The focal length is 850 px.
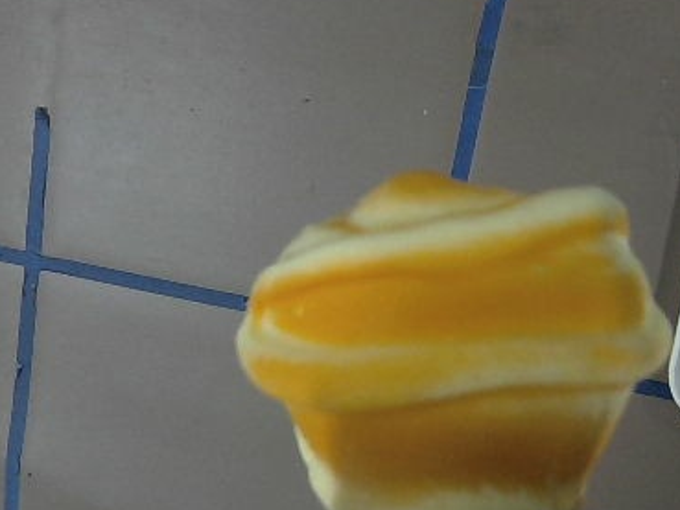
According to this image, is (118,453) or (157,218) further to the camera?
(118,453)

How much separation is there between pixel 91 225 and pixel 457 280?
438mm

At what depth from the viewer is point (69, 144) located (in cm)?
51.4

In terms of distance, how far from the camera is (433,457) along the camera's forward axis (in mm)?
128

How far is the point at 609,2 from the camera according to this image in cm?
44.2

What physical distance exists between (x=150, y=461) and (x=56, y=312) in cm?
11.4

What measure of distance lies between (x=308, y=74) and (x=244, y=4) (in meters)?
0.053

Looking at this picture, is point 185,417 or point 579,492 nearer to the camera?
point 579,492

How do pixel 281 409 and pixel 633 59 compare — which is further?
pixel 281 409

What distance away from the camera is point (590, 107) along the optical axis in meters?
0.460

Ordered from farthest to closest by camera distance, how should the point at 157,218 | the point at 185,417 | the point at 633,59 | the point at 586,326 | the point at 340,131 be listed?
1. the point at 185,417
2. the point at 157,218
3. the point at 340,131
4. the point at 633,59
5. the point at 586,326

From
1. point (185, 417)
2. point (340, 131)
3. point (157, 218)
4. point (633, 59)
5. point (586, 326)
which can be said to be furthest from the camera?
point (185, 417)

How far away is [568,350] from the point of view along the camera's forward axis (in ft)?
0.382

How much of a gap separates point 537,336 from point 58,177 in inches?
17.82

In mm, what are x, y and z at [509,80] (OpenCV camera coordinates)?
(94, -97, 462)

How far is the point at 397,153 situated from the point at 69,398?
268 millimetres

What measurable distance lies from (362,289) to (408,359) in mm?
13

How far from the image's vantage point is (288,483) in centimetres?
55.9

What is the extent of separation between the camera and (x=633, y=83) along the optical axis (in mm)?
452

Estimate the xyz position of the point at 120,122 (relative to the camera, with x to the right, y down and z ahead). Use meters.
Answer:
(-0.128, -0.078, 0.505)

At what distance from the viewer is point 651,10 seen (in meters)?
0.440

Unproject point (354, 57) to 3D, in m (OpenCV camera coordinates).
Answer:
(0.008, -0.111, 0.472)

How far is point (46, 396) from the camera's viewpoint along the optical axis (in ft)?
1.863
